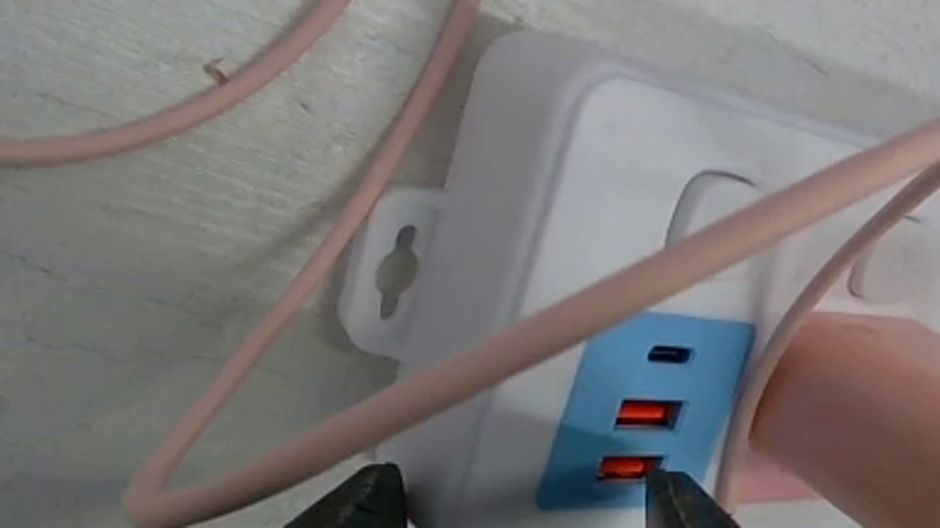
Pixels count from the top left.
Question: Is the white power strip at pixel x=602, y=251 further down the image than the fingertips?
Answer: No.

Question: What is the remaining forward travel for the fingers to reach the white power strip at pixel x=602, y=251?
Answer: Still 0.8 inches.

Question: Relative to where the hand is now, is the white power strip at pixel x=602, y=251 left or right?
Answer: Right, I think.

